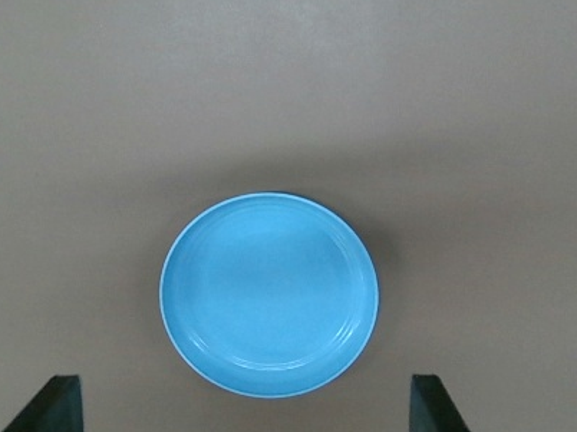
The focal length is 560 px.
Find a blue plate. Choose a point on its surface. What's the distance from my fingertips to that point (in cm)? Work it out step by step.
Where the fingertips would meet: at (248, 387), depth ~ 16.4 cm
Blue plate: at (267, 279), depth ~ 51.6 cm
Ahead = object depth - fingertip depth = 51.6 - 16.4 = 35.2 cm
Right of the fingertips ~ -0.4 cm
Down from the fingertips ~ 3.2 cm
Total distance = sqrt(ahead**2 + right**2 + down**2) = sqrt(35.2**2 + (-0.4)**2 + 3.2**2) = 35.3 cm
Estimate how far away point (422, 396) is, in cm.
13.7
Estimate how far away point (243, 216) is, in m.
0.51
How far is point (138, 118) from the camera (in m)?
0.50
